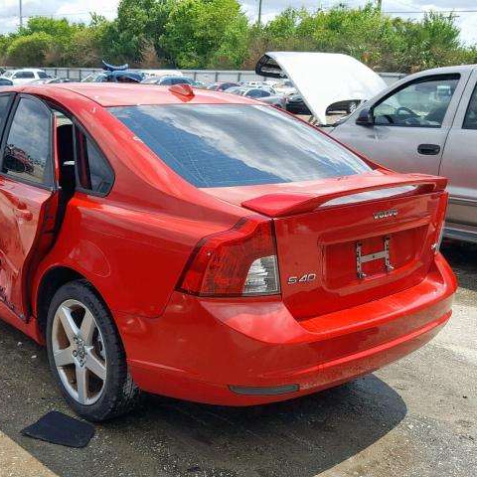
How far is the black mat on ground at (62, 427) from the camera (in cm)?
316.6
